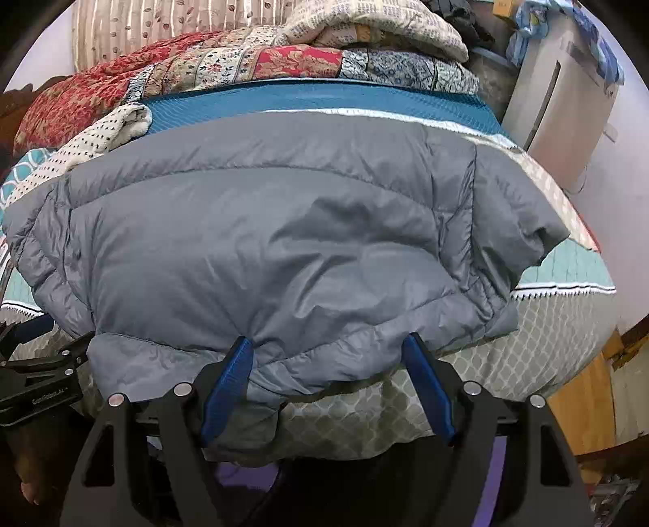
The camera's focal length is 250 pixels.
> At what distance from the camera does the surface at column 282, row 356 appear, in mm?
118 mm.
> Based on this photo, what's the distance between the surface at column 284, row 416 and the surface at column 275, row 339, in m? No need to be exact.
0.06 m.
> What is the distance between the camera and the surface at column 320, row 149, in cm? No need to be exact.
14 cm.
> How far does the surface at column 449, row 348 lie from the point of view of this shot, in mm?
141 mm.
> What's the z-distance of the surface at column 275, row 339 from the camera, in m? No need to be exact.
0.12 m.
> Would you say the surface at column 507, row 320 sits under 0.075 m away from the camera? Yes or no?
No.
